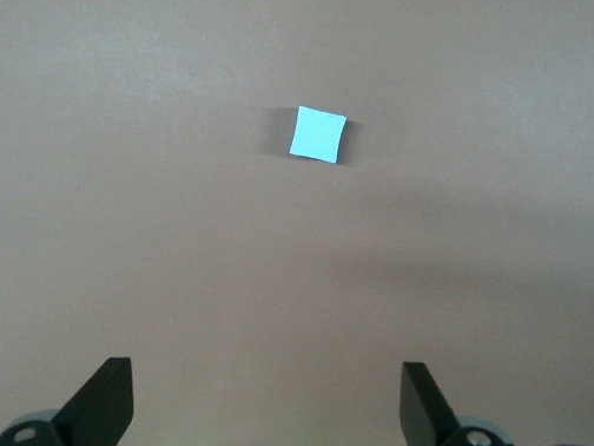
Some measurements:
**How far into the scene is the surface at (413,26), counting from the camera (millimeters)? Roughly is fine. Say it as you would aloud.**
Five hundred ninety-two millimetres.

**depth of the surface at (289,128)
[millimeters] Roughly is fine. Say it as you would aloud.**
Six hundred nineteen millimetres.

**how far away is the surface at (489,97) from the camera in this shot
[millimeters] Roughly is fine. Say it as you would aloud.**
Six hundred ten millimetres.

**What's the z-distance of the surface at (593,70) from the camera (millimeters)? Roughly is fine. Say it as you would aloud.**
Six hundred three millimetres.

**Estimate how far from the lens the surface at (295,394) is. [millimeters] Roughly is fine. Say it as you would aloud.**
Six hundred ninety-eight millimetres.

